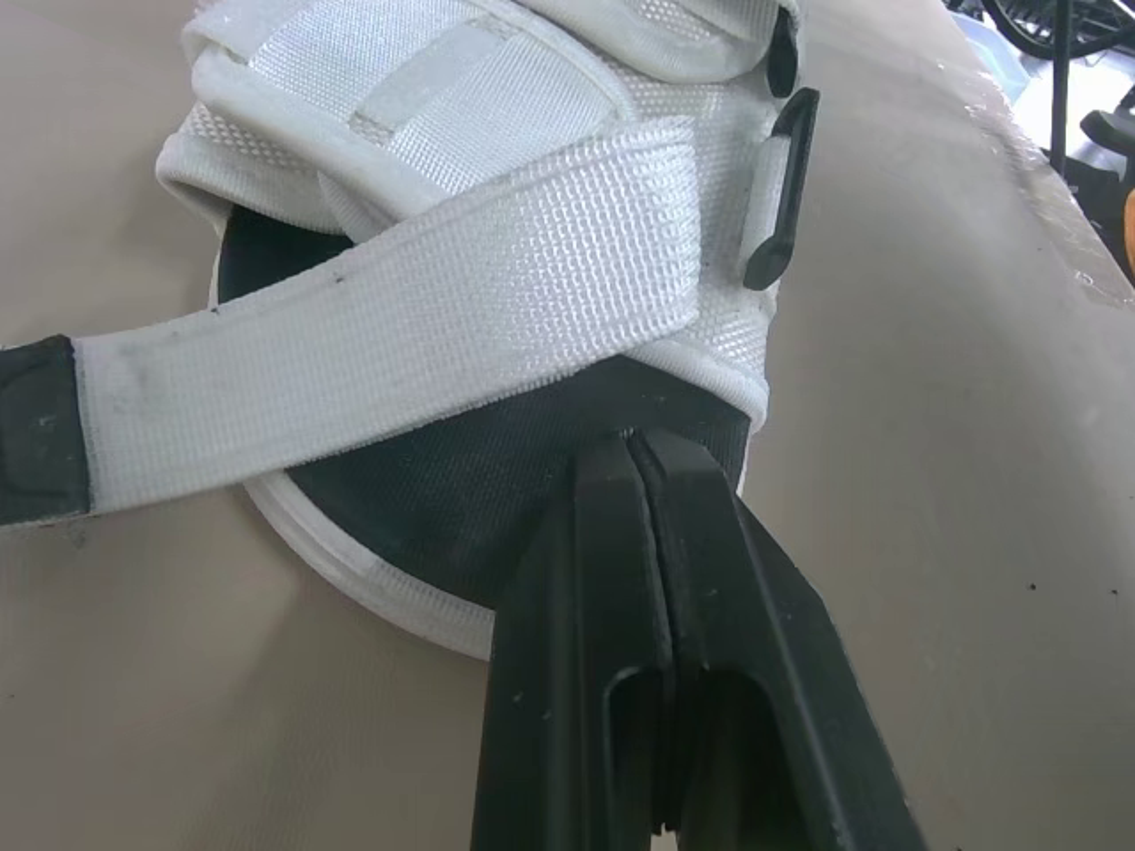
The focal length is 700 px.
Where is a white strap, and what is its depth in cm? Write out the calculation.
Pixel: (561, 265)
Endpoints: (88, 449), (697, 210)
Apparent span = sqrt((697 - 88)**2 + (449 - 210)**2) = 654 px
Physical span ~ 8.5 cm
Distance = focal length * physical span / apparent span = 700 * 8.5 / 654 = 9.1 cm
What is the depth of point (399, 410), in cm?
8.7
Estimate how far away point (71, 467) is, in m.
0.08
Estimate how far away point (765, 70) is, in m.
0.15
